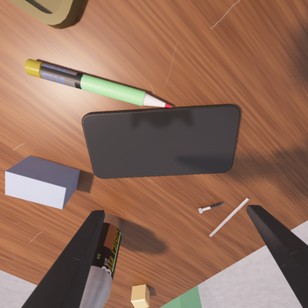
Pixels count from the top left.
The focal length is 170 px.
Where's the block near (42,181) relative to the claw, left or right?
left

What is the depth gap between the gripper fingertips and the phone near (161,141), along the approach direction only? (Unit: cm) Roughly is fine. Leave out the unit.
9

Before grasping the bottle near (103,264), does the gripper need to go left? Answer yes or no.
yes

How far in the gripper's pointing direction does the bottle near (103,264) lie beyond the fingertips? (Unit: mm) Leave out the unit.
33

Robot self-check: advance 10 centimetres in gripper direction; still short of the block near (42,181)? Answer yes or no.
no

